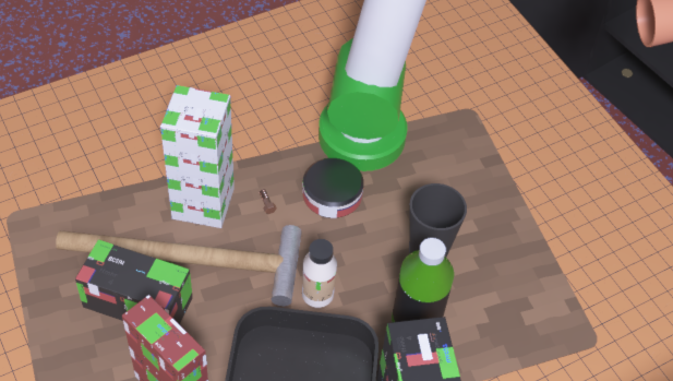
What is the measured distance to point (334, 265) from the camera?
131.1cm

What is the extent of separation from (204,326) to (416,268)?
293 millimetres

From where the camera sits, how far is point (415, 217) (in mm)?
1327

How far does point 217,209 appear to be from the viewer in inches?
54.93

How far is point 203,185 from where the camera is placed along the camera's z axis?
1357 mm

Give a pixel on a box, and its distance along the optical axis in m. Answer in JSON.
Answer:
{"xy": [131, 281], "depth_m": 1.292}

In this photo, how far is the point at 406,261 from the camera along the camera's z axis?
1.266m

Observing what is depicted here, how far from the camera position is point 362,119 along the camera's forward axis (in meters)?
1.424

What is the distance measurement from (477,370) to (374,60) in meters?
0.418

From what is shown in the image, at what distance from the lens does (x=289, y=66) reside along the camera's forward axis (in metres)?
1.619

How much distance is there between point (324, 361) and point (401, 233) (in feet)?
0.745

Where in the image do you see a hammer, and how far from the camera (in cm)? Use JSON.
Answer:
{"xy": [207, 256], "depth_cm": 137.6}

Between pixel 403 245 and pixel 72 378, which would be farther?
pixel 403 245

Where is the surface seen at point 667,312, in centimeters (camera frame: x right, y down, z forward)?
(44.2, 16.3, 139.1)

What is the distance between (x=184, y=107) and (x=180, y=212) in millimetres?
183

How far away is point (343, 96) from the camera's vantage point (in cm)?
139.2

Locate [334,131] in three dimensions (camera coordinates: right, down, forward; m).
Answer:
(-0.003, -0.085, 1.498)
